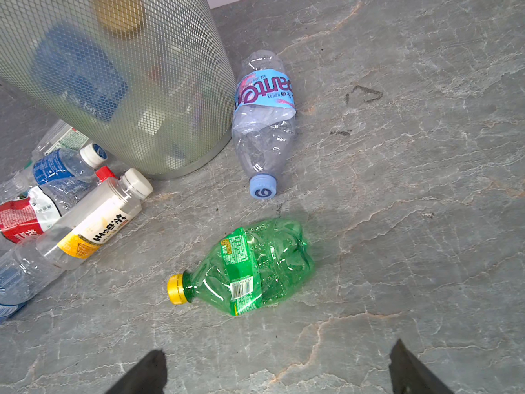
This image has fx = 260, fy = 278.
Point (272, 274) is 0.037 m above the floor.
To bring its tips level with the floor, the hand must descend 0.187 m.
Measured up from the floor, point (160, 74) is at 0.137 m.
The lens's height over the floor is 0.290 m.
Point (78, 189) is 0.040 m above the floor.
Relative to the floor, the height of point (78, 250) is 0.036 m.
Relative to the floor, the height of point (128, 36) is 0.179 m.
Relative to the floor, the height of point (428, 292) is 0.000 m.
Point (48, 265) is 0.045 m above the floor.
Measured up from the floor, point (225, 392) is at 0.000 m.
